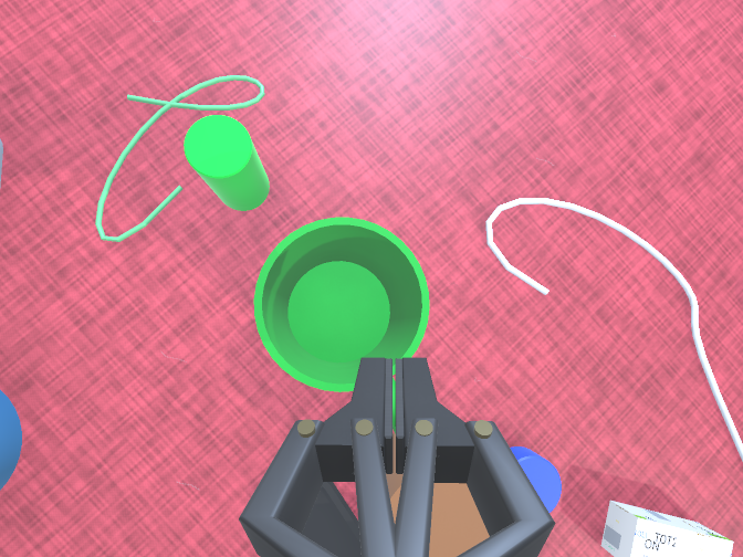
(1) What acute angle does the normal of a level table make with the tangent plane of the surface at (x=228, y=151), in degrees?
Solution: 90
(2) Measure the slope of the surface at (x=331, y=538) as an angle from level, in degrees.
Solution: 0
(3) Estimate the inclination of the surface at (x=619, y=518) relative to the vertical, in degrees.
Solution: 0
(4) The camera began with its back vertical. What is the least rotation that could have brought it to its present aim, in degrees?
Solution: 81
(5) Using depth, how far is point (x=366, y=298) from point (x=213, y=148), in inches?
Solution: 4.6
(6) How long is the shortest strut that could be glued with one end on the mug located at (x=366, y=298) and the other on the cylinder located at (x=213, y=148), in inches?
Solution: 1.9
